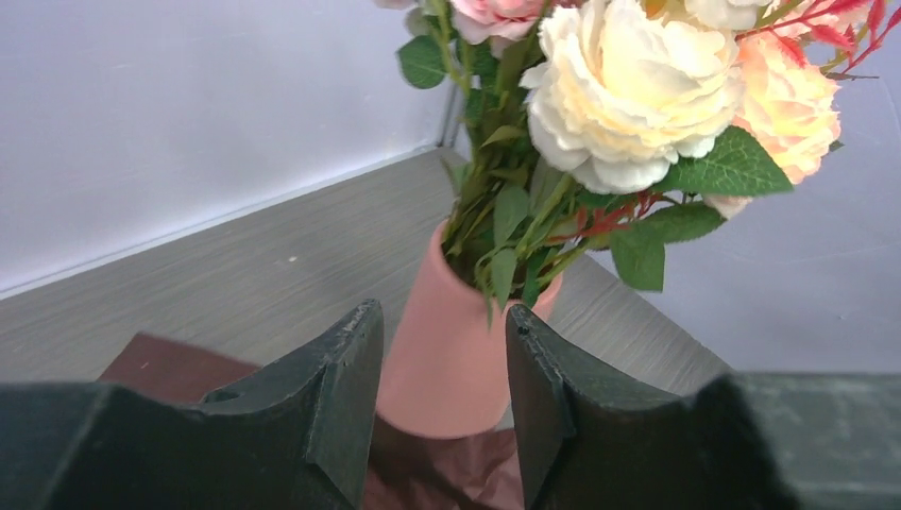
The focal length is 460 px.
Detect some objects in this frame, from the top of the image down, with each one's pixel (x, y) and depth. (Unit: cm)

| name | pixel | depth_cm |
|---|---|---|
| artificial flower bouquet | [630, 129] | 14.1 |
| pink vase | [444, 375] | 31.0 |
| brown cloth | [478, 472] | 36.0 |

